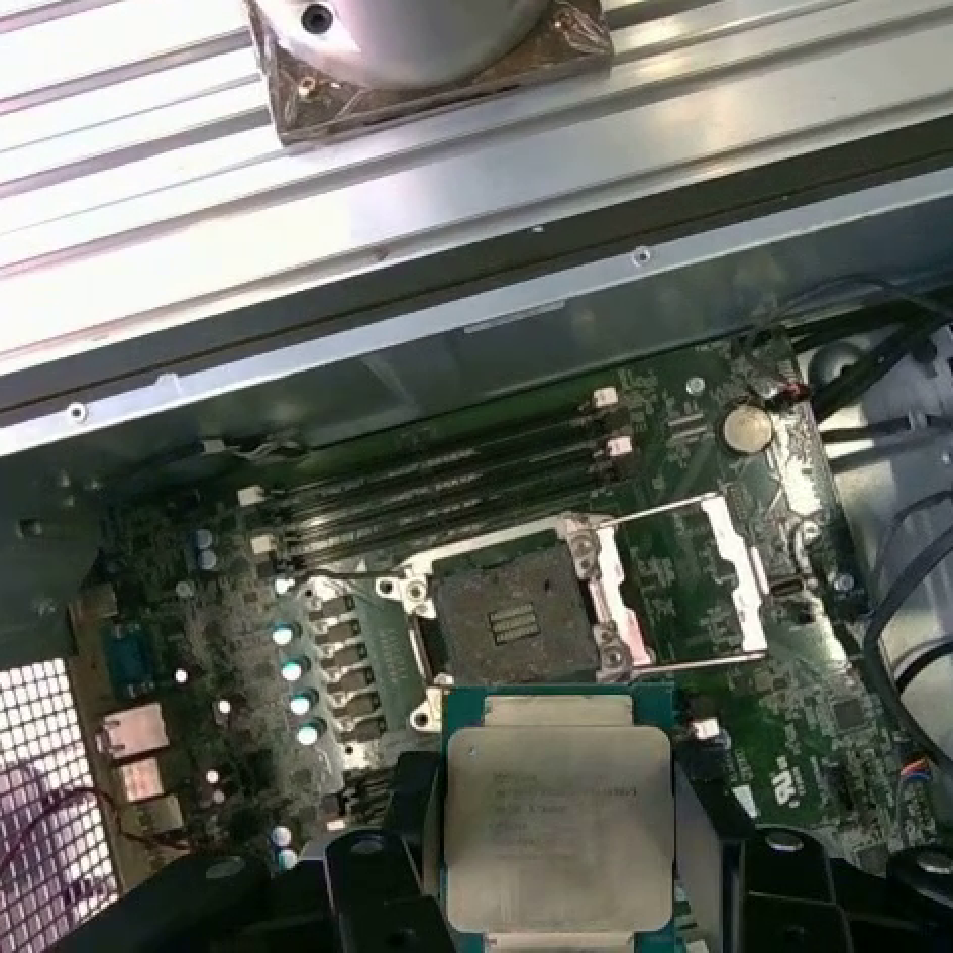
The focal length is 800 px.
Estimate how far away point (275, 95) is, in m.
0.361
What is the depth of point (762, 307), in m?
0.304
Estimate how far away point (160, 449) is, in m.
0.274
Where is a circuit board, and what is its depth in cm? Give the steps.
Pixel: (291, 671)
Opposite edges: (160, 764), (863, 589)
Size in the image = √((863 − 160)² + (764 − 589)²) = 724 px
Physical size ≈ 28.8 cm
Depth = focal length × physical size ÷ size in the image = 800 × 28.8 ÷ 724 = 31.8 cm
